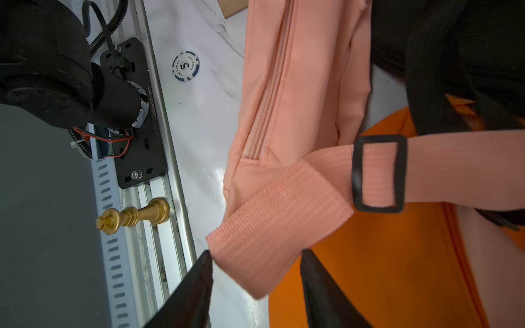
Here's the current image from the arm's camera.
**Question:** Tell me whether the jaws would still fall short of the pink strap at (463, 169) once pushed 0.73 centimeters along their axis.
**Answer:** Yes.

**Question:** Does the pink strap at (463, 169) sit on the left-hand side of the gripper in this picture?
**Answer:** No.

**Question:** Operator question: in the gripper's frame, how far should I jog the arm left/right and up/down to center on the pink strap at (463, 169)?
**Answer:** Right 10.3 centimeters, up 4.2 centimeters.

